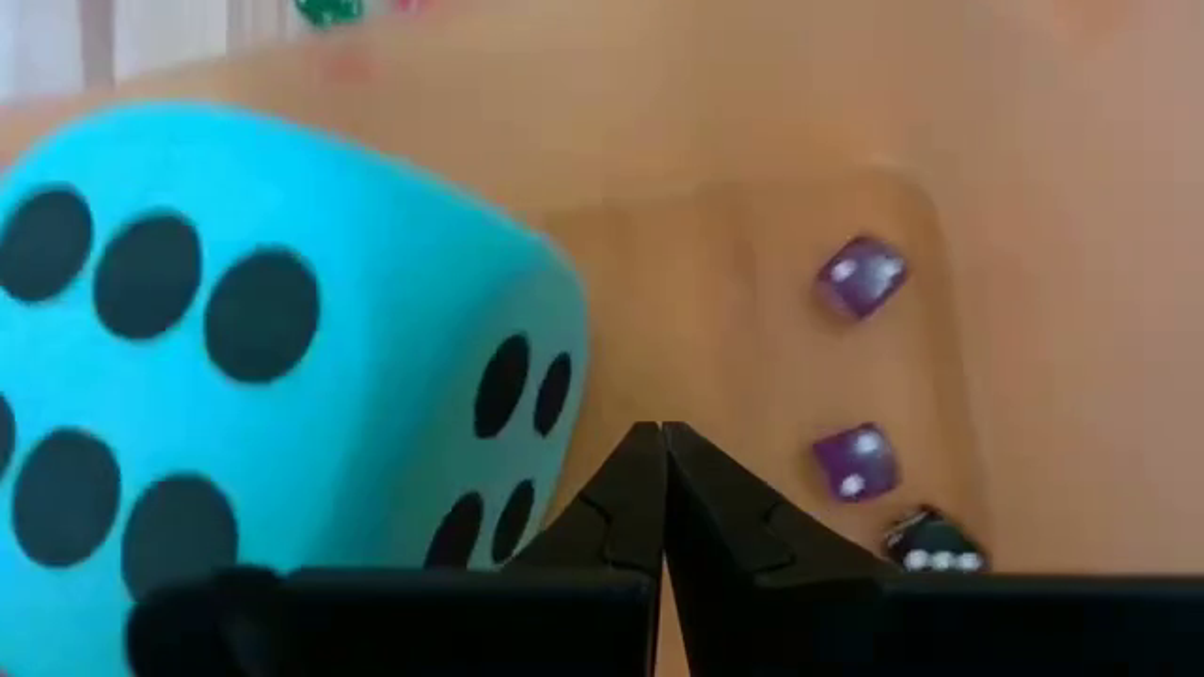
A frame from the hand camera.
1. Which direction, right or left, should a viewer glance to move from the teal die at [294, 328] over to the purple die at [855, 454] in this picture?
right
2. Scanning the image column by column from right to left, which do you reach first, the teal die at [294, 328] or the purple die at [855, 454]?
the purple die
3. If you moved straight from the lens to each object at the same pace, which trip, to the purple die at [855, 454] or the teal die at [294, 328], would be quicker?
the teal die
